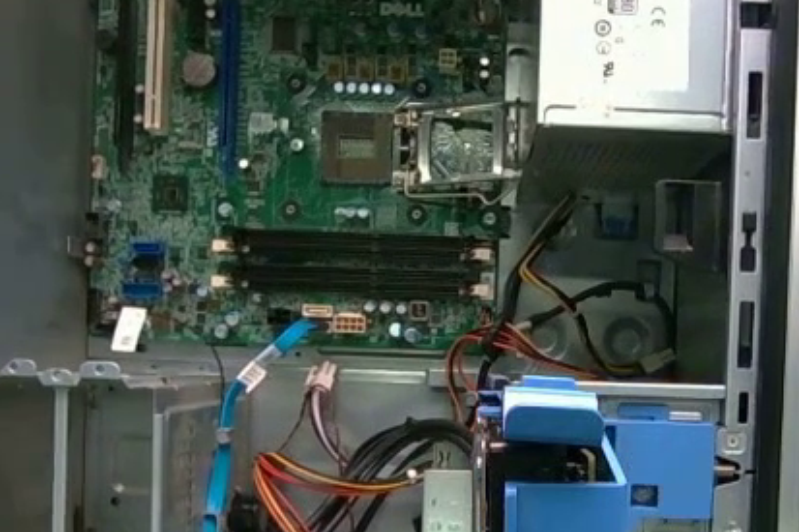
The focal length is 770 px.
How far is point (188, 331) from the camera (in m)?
0.450
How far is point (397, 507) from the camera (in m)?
0.467
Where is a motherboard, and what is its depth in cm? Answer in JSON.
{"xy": [325, 111], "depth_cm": 44.5}
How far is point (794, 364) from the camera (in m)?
0.476
